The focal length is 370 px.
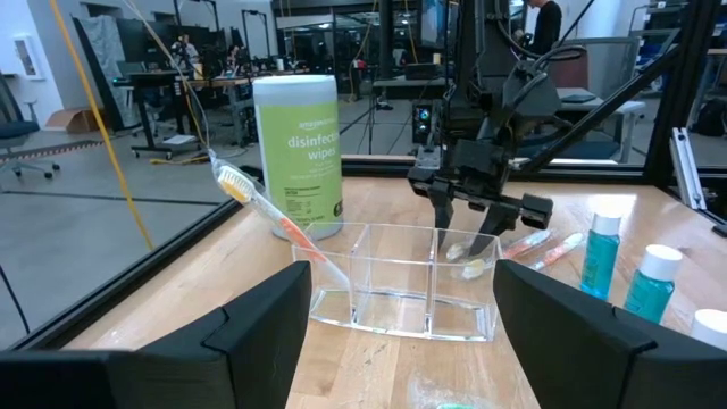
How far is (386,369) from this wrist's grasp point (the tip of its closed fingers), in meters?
0.23

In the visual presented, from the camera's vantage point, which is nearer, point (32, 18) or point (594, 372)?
point (594, 372)

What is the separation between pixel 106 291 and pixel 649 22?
4.04 m

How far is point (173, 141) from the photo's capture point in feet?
13.07

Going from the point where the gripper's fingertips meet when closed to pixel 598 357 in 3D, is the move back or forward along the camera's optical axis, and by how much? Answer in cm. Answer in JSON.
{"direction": "back", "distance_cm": 4.5}

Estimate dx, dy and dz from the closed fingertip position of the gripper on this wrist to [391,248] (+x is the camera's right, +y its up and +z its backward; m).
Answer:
(0.023, -0.034, -0.388)

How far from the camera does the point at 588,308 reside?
7.3cm

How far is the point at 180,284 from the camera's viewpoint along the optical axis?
1.440ft

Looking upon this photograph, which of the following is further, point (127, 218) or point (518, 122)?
point (127, 218)

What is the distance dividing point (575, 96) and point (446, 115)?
74.2 cm

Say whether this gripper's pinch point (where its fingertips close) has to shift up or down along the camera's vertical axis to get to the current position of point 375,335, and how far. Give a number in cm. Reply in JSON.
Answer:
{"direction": "down", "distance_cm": 10.1}

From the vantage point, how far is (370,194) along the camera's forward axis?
680mm

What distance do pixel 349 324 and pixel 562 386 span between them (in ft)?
0.99

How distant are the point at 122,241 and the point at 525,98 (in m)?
2.46

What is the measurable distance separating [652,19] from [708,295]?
12.080ft

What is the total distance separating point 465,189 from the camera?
0.45 meters

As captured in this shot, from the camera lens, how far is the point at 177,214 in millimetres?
2532

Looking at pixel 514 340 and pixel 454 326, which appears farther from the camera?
pixel 454 326

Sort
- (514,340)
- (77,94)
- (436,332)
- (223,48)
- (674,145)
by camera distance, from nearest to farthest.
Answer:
(514,340) < (436,332) < (674,145) < (223,48) < (77,94)

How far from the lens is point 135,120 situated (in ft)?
13.56

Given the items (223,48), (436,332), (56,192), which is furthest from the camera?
(223,48)

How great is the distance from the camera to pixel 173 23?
386.4 centimetres

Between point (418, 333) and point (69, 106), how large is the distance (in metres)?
5.31

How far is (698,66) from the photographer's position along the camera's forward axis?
1.891 ft

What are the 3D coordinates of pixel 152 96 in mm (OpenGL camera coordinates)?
(-2307, 1214, -3933)

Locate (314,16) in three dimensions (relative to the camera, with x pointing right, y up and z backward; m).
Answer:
(-0.574, 2.093, -3.986)

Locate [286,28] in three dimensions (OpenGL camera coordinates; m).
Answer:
(-0.882, 1.982, -4.037)
